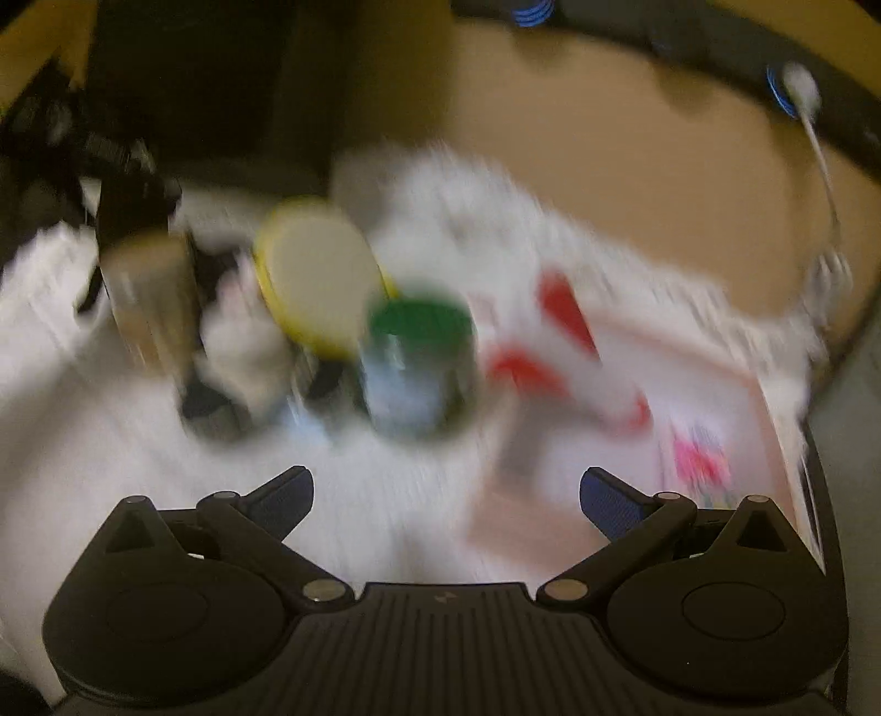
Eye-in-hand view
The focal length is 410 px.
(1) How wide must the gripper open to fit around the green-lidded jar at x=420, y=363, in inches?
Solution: 2.8 in
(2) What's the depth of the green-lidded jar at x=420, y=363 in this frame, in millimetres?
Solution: 220 mm
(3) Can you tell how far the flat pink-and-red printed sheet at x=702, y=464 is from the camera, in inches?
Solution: 10.2 in
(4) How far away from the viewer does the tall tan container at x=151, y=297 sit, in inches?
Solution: 9.3 in
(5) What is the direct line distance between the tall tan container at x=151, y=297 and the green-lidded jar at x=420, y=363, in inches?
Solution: 8.2 in
